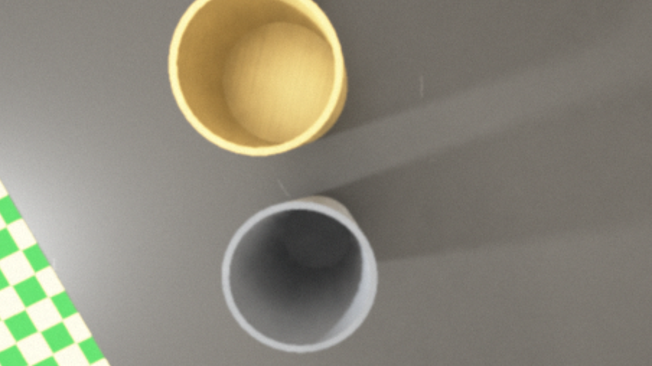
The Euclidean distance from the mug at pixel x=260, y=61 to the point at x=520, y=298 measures 8.5 inches.
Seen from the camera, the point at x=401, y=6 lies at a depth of 12.4 inches.
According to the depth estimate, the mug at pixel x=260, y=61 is 12.6 inches from the camera.
